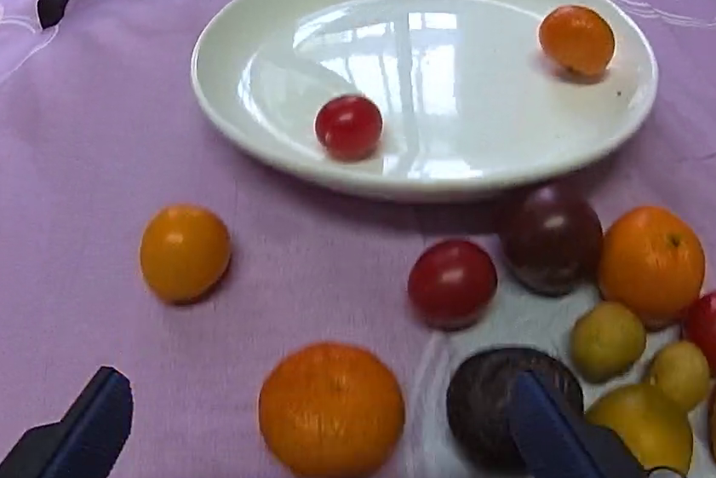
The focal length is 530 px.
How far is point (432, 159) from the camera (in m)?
0.235
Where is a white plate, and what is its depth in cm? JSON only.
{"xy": [433, 34], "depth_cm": 30.5}
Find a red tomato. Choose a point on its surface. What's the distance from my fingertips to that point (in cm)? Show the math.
Where the fingertips would meet: pixel (318, 372), depth ≈ 13.1 cm
Red tomato: pixel (452, 284), depth ≈ 17.5 cm
Ahead = object depth - fingertip depth = 17.5 - 13.1 = 4.4 cm
Right of the fingertips ≈ 4.6 cm
Down from the fingertips ≈ -1.8 cm
Distance = √(ahead² + right² + down²) = √(4.4² + 4.6² + (-1.8)²) = 6.6 cm
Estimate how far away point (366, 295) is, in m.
0.202
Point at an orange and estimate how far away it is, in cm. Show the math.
Position in the image: (329, 406)
Edges: (259, 412), (403, 412)
Span in the image = 403 - 259 = 144 px
Actual span ≈ 4.2 cm
Distance from the camera = focal length × actual span / span in the image = 530 × 4.2 / 144 = 15.5 cm
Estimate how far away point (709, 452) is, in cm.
13.7
